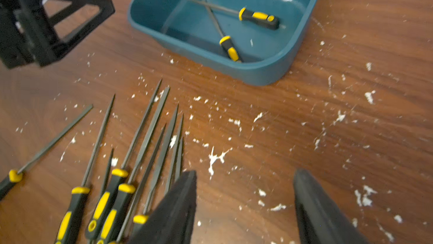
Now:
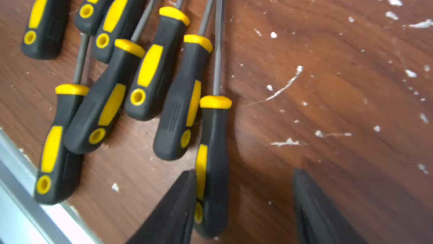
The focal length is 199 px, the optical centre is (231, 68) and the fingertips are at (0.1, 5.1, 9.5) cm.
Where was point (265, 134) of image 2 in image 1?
out of view
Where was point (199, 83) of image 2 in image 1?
out of view
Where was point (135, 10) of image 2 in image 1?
[121, 217]
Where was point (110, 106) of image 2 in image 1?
out of view
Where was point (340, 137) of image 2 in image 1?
out of view
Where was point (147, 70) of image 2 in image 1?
out of view
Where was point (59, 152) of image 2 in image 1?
out of view
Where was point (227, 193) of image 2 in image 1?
out of view
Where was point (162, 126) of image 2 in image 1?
out of view
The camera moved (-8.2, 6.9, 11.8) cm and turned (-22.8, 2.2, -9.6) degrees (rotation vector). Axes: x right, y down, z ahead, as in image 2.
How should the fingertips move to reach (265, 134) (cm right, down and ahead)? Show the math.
In image 1: out of view, so can't triangulate
Depth by eye ≈ 10.8 cm
Right of the camera ≈ 1.8 cm
Down from the camera ≈ 3.3 cm
From the fingertips = (right, down, depth) - fingertips = (1.8, 3.3, 10.8) - (0.1, 5.1, 9.5) = (1.7, -1.8, 1.3) cm
Between the fingers? no
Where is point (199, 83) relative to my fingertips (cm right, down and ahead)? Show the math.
In image 1: out of view, so can't triangulate
Depth by eye ≈ 11.1 cm
Right of the camera = (x - centre x) × depth / focal length = (199 - 231) × 11.1 / 199 = -1.8 cm
Down from the camera = (y - centre y) × depth / focal length = (83 - 68) × 11.1 / 199 = 0.8 cm
From the fingertips = (right, down, depth) - fingertips = (-1.8, 0.8, 11.1) - (0.1, 5.1, 9.5) = (-1.9, -4.3, 1.6) cm
Between the fingers? no
